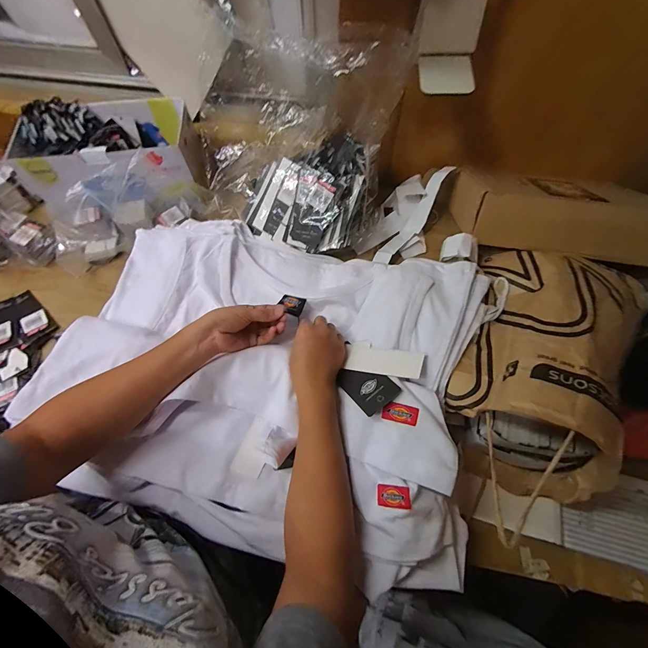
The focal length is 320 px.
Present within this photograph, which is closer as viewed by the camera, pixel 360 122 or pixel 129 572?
pixel 129 572

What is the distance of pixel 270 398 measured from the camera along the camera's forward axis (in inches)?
16.17

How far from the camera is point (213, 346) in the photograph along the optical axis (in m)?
0.40

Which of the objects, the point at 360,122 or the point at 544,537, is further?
the point at 360,122

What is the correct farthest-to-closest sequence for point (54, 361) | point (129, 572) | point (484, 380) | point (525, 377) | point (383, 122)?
point (383, 122) → point (54, 361) → point (484, 380) → point (525, 377) → point (129, 572)

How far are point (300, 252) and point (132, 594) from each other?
18.04 inches

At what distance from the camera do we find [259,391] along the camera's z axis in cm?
41.4

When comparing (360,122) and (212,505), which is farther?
(360,122)

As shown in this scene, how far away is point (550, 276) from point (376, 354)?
23.5cm

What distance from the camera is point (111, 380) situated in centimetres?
35.6

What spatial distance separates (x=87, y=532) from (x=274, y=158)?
0.54 meters

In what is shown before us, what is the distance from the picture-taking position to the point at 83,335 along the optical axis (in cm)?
42.8

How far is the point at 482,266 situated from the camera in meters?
0.47

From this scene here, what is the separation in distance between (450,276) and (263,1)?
0.49 metres

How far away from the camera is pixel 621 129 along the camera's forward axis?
1.587ft

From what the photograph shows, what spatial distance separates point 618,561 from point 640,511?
6.6 cm

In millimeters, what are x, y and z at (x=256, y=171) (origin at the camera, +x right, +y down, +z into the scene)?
(-115, -258, 550)

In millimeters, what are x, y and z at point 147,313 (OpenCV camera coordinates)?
(-269, -15, 488)

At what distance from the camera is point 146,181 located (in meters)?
0.53

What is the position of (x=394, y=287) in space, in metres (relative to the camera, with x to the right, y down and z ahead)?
(0.097, -0.051, 0.446)

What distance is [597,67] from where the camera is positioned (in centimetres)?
45.7

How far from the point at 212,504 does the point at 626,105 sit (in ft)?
2.54

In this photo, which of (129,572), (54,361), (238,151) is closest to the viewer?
(129,572)
